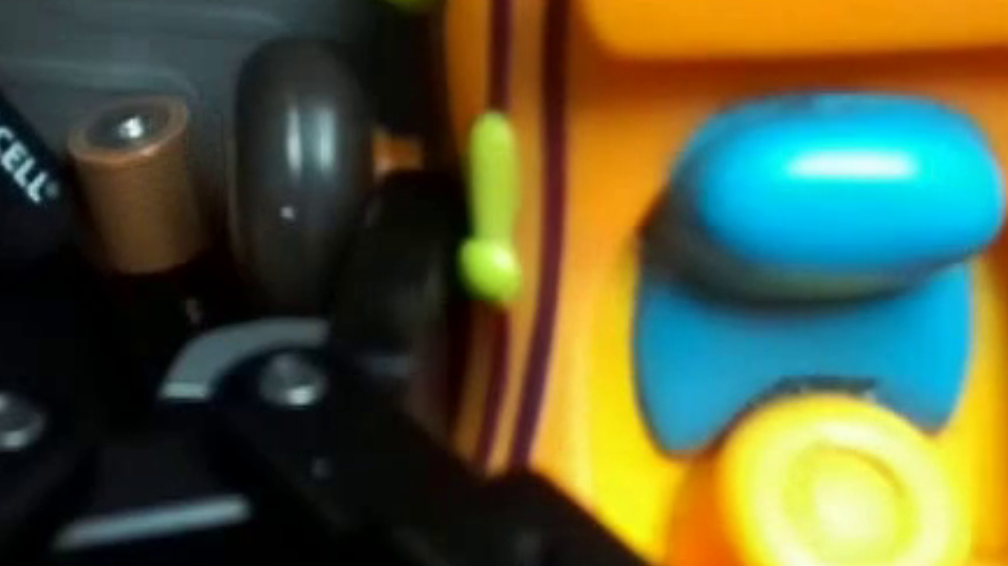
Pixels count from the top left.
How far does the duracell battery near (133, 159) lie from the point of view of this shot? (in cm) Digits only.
18.6
